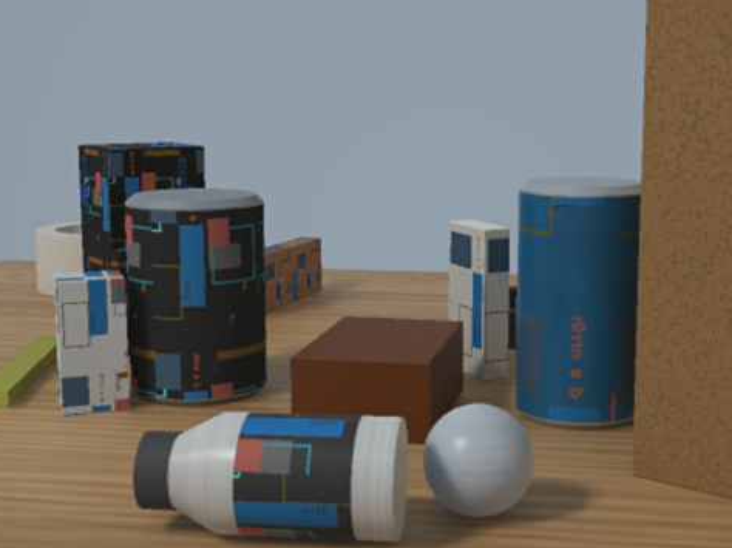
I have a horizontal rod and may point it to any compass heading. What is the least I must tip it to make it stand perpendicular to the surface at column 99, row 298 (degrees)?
0°
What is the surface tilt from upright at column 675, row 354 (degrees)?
0°
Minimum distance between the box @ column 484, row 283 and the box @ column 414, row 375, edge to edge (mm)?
24 millimetres
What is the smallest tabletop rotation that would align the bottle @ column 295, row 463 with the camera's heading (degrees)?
81°
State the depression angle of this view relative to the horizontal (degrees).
9°
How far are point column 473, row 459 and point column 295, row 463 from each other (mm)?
69 millimetres
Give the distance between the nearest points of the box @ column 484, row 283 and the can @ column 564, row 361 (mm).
47 millimetres
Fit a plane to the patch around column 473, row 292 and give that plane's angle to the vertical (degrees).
0°
